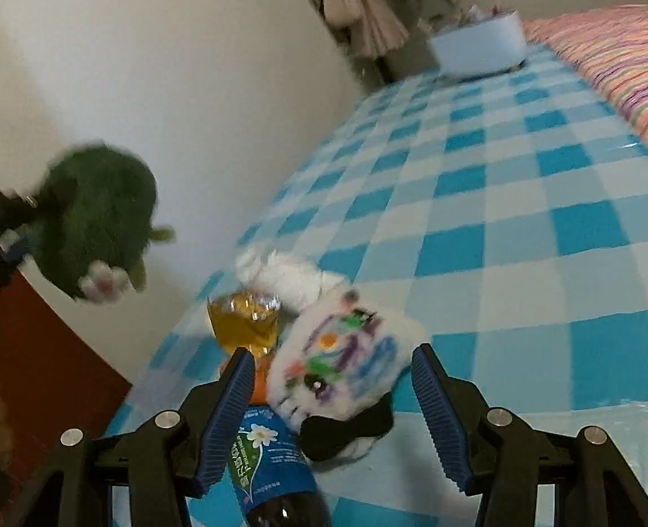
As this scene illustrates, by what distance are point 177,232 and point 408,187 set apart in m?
0.490

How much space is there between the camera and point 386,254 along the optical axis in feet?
0.992

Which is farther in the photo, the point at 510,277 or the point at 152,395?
the point at 152,395

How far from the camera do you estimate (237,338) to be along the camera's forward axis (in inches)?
10.92

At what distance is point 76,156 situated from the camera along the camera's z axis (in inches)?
7.03

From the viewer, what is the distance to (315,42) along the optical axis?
4.059 ft

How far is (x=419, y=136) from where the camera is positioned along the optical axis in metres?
0.489

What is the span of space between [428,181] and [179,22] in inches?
31.96

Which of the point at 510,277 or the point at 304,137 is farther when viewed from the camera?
the point at 304,137

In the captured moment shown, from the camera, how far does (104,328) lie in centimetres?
51.0

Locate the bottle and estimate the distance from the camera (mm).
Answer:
[277, 489], 133 mm

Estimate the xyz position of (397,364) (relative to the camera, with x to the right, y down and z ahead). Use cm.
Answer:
(4.0, 5.5, 17.9)

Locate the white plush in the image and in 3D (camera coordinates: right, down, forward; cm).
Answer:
(339,360), at (0.8, 4.9, 17.0)

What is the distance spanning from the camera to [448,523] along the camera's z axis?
0.378 ft

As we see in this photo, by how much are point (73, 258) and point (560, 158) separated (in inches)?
15.92

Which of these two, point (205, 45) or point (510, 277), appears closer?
point (510, 277)

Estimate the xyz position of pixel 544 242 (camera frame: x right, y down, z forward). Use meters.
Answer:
(0.157, -0.015, 0.210)

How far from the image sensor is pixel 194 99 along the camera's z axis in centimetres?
73.0

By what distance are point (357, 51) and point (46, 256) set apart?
1751 millimetres
